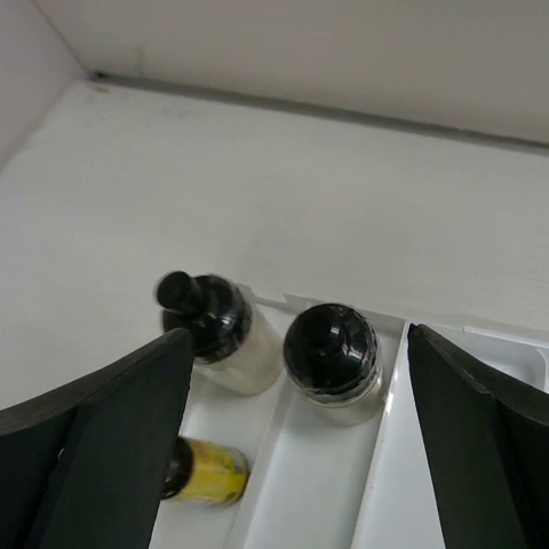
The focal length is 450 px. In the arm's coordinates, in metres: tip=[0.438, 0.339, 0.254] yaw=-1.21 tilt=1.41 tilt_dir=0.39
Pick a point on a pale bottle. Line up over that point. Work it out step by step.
Pale bottle: at (222, 334)
Where the gripper would land: (358, 452)
Gap right in the image ≈ -0.074 m
Gap up in the image ≈ 0.056 m
Image right, in the arm's axes = (cos(yaw), sin(yaw)) = (cos(-1.21), sin(-1.21)) = (0.353, -0.936)
Image up, in the arm's axes = (-sin(yaw), cos(yaw)) = (0.936, 0.353)
Move = gap right × image right + gap up × image up = -0.074 × (0.353, -0.936) + 0.056 × (0.936, 0.353) = (0.026, 0.089) m
Target = tip + move = (0.438, 0.339) + (0.026, 0.089) = (0.464, 0.428) m
Length of the move = √(0.026² + 0.089²) = 0.093 m
Lined up before the move (within 0.02 m)? 0.093 ≥ 0.02, so no
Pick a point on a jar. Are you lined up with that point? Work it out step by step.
Jar: at (333, 355)
Where the gripper would land: (358, 452)
Gap right in the image ≈ -0.003 m
Gap up in the image ≈ 0.033 m
Image right, in the arm's axes = (cos(yaw), sin(yaw)) = (cos(-1.21), sin(-1.21)) = (0.353, -0.936)
Image up, in the arm's axes = (-sin(yaw), cos(yaw)) = (0.936, 0.353)
Move = gap right × image right + gap up × image up = -0.003 × (0.353, -0.936) + 0.033 × (0.936, 0.353) = (0.030, 0.014) m
Target = tip + move = (0.438, 0.339) + (0.030, 0.014) = (0.468, 0.353) m
Length of the move = √(0.030² + 0.014²) = 0.033 m
Lined up (within 0.02 m)? 0.033 ≥ 0.02, so no
